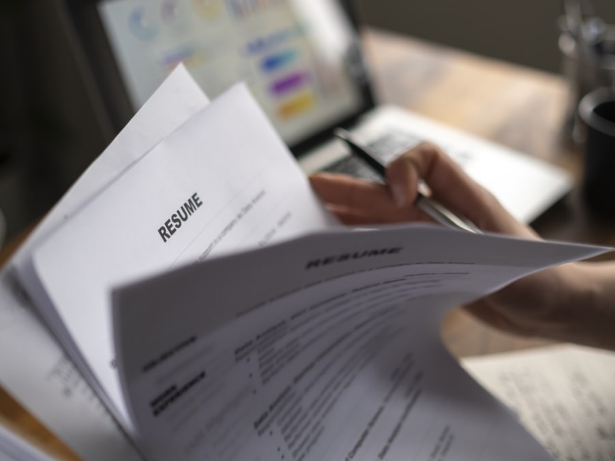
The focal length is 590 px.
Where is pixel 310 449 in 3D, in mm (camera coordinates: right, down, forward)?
(2, 119, 319)

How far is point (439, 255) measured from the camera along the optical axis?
270 mm

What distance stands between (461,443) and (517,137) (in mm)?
558

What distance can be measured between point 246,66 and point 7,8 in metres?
1.06

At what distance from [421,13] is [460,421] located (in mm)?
1743

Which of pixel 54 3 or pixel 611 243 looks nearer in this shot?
pixel 611 243

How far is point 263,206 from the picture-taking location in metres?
0.35

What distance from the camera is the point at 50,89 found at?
5.72 ft

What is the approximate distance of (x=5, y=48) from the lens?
1.64 meters

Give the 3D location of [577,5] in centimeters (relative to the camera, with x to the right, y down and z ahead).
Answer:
(56, -46, 118)

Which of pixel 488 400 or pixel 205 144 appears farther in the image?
pixel 488 400

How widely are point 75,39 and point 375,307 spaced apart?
1.51 feet

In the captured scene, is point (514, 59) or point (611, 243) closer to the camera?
point (611, 243)

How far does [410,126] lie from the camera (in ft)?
2.71

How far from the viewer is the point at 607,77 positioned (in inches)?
29.2

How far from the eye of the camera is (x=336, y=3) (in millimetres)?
793

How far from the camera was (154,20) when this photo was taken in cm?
66

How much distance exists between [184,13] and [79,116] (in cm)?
127

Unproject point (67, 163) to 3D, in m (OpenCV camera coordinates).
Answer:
(-0.72, -0.20, 1.81)

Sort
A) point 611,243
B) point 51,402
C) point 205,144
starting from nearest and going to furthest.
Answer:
point 51,402 < point 205,144 < point 611,243

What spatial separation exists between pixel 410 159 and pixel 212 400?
0.25m

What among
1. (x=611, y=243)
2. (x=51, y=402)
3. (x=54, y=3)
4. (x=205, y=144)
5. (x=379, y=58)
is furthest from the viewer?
(x=54, y=3)

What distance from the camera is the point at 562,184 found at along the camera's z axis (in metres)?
0.66
